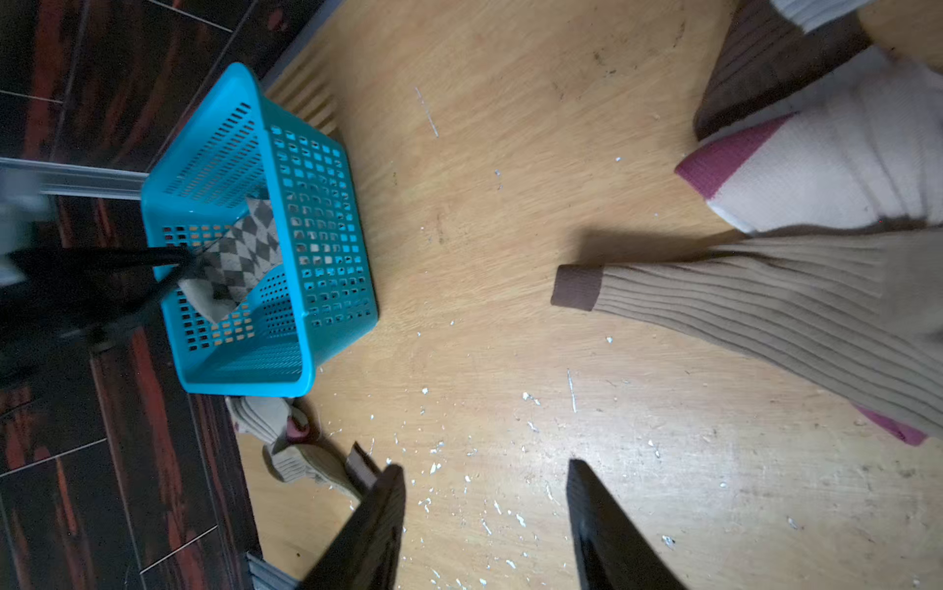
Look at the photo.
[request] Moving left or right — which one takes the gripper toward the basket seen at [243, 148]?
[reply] left
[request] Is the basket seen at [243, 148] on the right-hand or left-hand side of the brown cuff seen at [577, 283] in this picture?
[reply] left
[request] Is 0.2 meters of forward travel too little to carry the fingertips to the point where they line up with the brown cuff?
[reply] nope
